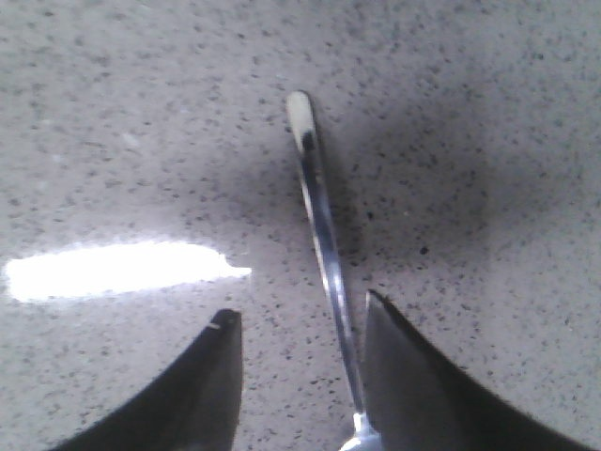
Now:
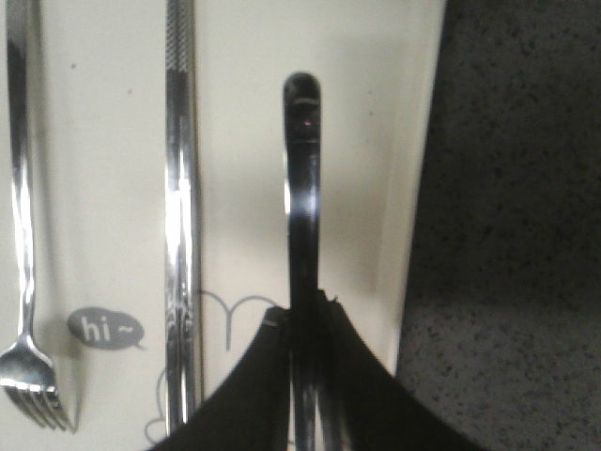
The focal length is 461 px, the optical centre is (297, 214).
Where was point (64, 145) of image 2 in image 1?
out of view
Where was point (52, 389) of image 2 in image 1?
out of view
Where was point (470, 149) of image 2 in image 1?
out of view
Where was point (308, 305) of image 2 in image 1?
moved
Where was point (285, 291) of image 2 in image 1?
out of view
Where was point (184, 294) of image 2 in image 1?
out of view
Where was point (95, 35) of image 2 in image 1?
out of view
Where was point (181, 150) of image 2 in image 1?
out of view
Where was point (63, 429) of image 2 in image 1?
out of view
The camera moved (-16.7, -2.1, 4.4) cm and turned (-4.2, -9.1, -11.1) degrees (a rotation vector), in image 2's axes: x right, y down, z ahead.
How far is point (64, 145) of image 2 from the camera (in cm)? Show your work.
Match in image 1: out of view, so can't triangulate
Depth ≈ 17.0 cm
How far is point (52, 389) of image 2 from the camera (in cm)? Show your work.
Match in image 1: out of view, so can't triangulate
Depth ≈ 17.9 cm
